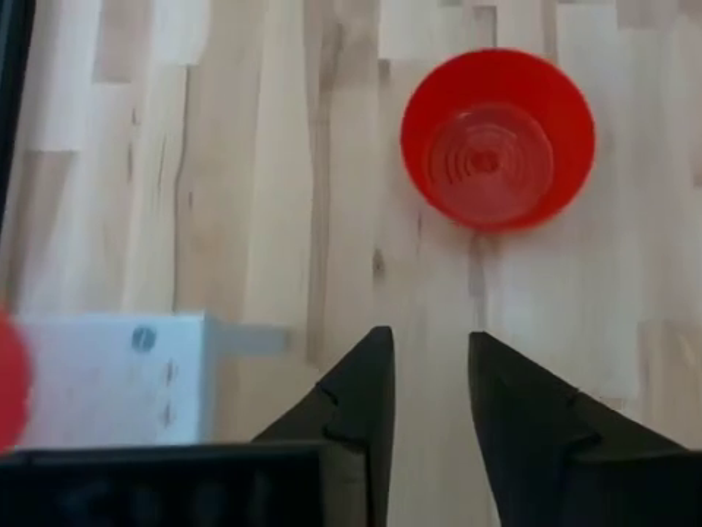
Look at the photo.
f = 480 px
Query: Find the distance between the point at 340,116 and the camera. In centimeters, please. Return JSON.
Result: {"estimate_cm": 34.7}
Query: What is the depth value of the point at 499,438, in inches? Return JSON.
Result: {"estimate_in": 3.2}
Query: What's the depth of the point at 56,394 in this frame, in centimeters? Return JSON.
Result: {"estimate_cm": 19.6}
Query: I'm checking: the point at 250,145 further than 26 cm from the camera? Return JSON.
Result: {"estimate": true}
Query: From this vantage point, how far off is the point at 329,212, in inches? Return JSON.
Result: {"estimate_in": 13.2}
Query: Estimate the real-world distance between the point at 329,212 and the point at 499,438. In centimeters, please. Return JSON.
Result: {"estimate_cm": 26.6}
